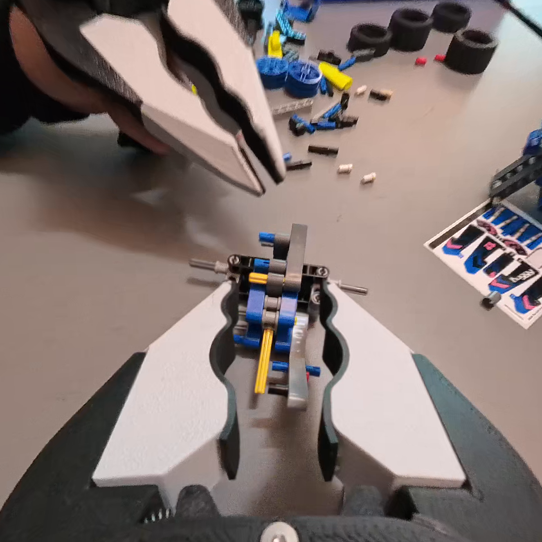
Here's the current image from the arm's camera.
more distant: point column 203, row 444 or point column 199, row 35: Point column 199, row 35
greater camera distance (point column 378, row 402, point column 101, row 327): Point column 101, row 327
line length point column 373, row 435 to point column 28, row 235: 24.5 centimeters
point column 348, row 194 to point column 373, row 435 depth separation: 18.7 centimeters
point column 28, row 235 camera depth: 22.3 centimeters
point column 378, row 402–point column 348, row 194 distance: 20.1 centimeters
